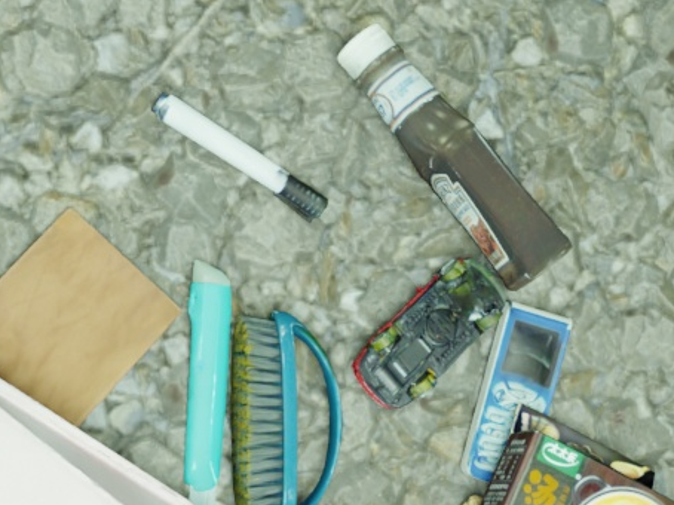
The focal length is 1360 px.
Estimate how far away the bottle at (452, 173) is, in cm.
89.1
